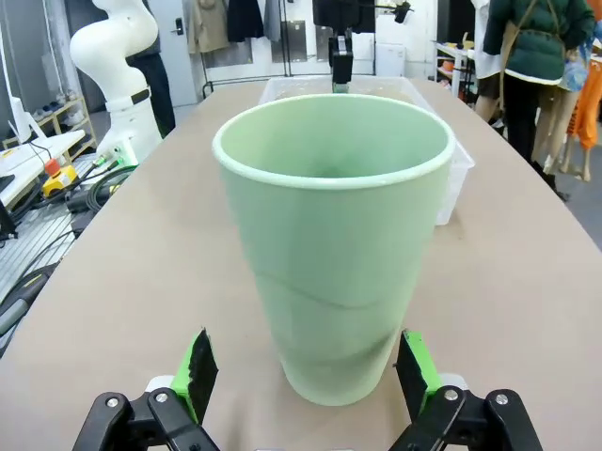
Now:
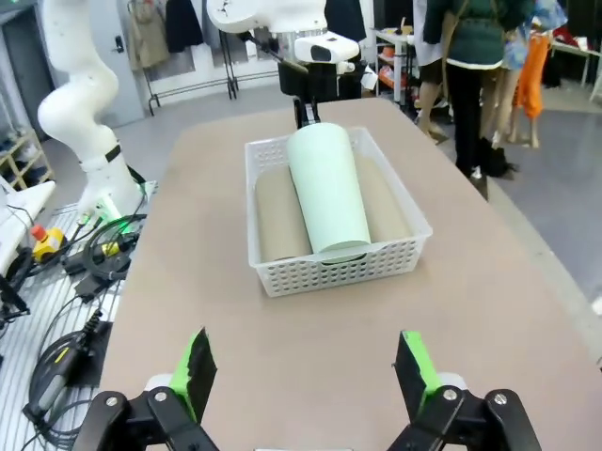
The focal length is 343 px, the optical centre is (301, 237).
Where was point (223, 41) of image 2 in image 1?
[283, 37]
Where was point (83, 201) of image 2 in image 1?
[103, 143]
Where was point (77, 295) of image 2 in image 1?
[71, 230]
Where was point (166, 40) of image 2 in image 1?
[226, 28]
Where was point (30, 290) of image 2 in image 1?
[31, 224]
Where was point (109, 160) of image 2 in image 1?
[135, 102]
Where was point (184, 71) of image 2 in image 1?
[242, 62]
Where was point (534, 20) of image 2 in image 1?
[596, 42]
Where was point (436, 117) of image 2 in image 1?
hidden
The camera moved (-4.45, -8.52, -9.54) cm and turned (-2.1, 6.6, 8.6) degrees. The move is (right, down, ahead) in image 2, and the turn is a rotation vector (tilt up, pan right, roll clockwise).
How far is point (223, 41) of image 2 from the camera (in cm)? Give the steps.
In image 1: (283, 37)
Lens distortion: too large to triangulate
Estimated depth ≈ 325.7 cm
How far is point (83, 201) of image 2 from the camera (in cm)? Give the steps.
In image 1: (103, 143)
Lens distortion: too large to triangulate
Estimated depth ≈ 76.9 cm
